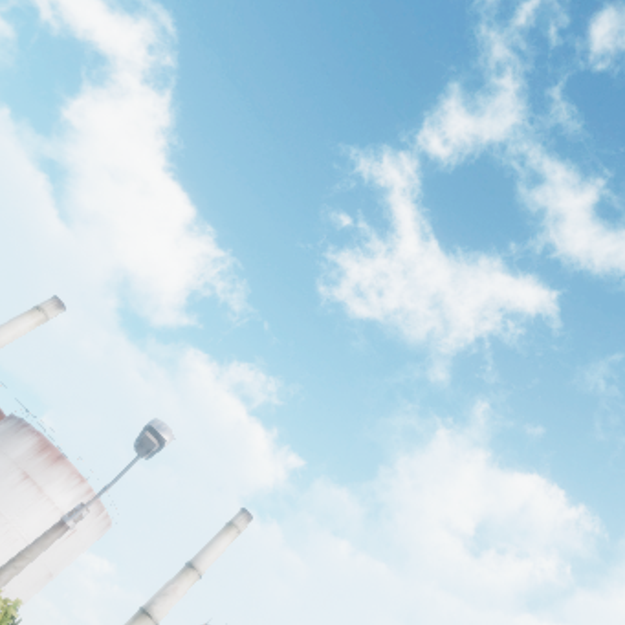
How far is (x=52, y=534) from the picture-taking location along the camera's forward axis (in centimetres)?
1077

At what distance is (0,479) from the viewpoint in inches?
1818

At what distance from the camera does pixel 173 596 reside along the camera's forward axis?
48.0 m

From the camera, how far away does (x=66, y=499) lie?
47497 millimetres

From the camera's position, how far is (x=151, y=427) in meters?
9.99

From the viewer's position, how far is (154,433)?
32.8 ft

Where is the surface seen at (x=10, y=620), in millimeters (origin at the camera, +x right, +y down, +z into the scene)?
(-10046, 10568, 20487)

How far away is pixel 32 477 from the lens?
46816 mm

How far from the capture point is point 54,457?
48056 millimetres

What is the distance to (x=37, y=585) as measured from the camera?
47.4 meters
